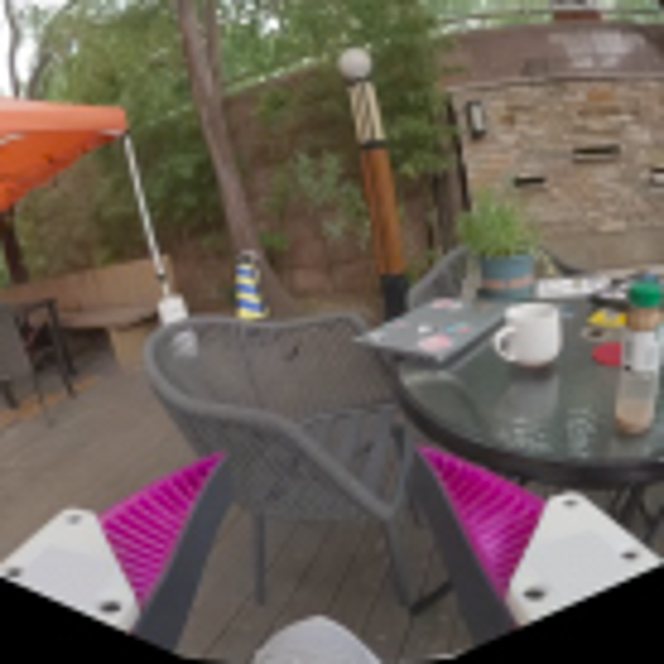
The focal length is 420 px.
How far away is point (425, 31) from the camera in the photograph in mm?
2517

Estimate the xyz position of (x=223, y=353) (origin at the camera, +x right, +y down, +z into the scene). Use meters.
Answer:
(-0.283, 0.060, 1.084)

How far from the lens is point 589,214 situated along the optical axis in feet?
10.14

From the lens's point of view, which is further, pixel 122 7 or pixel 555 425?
pixel 122 7

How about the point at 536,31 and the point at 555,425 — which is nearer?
the point at 555,425

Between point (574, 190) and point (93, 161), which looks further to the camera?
point (93, 161)

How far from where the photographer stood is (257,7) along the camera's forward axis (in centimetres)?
286.3

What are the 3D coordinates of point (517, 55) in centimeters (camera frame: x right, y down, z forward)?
(162.9, -231.2, 276.4)

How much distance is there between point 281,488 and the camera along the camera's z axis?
797 mm

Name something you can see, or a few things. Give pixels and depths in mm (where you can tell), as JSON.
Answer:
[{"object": "round glass bench", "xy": [599, 401]}, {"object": "dark mesh chair", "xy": [276, 406]}, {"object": "white cup", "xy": [531, 334], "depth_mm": 584}]

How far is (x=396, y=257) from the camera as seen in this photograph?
9.516 ft

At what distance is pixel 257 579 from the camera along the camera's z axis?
1069mm

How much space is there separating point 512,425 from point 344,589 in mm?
917

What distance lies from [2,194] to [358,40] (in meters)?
4.11

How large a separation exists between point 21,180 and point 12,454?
9.832 ft

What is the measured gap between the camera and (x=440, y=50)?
103.74 inches

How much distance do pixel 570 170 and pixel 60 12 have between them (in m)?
5.66

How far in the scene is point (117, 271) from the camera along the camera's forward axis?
3591 millimetres
